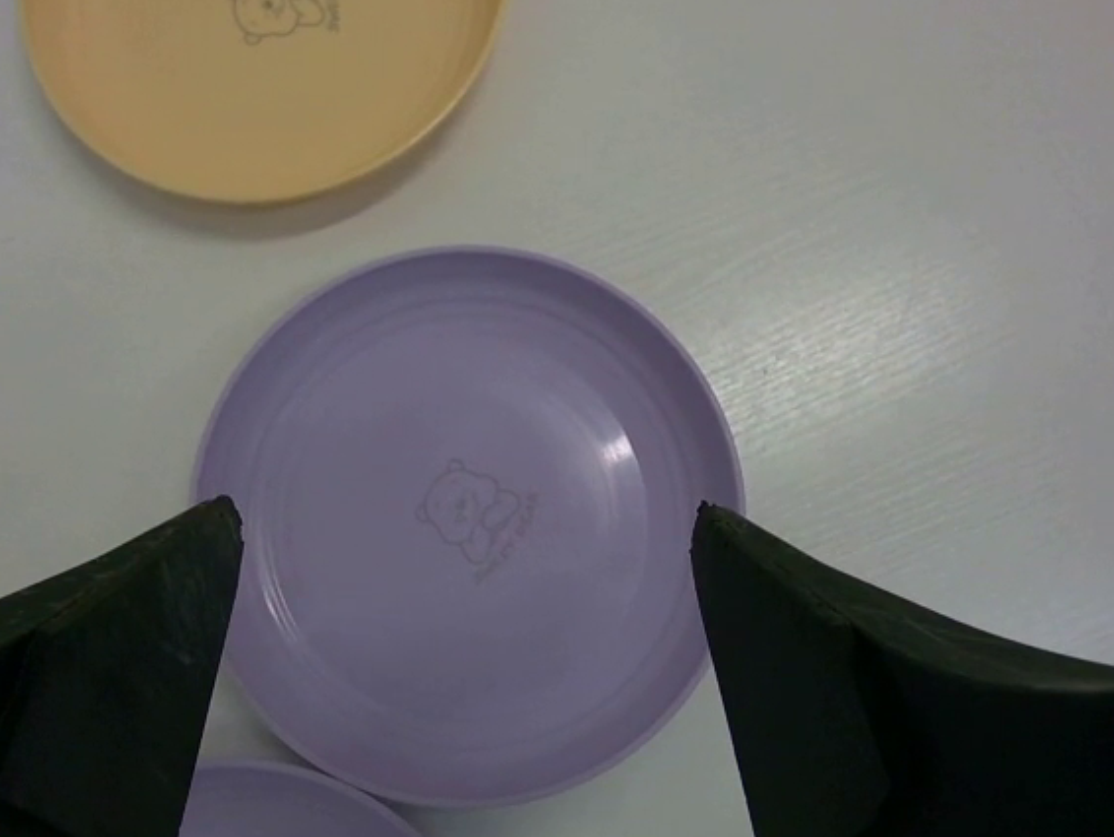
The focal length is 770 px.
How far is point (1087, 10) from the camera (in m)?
0.318
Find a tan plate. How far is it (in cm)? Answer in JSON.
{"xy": [225, 75], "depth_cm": 32.0}
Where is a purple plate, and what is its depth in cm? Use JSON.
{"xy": [469, 450], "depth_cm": 29.6}
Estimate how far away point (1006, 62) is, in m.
0.316
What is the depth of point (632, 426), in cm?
29.3
